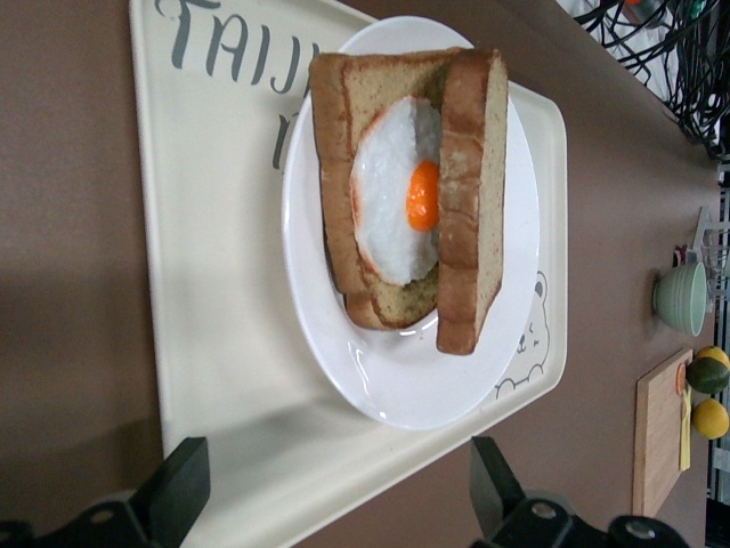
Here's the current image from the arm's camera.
Q1. please estimate depth for the spot at <492, 256>
A1. 23.6 centimetres

Q2. Which of the spot at <115, 305> and the spot at <492, 445> is at the front, depth-wise?
A2. the spot at <492, 445>

Q3. Let me know the depth of the spot at <598, 443>.
A3. 54.9 centimetres

Q4. Which is the closer of the two, the spot at <205, 333> or the spot at <556, 364>?
A4. the spot at <205, 333>

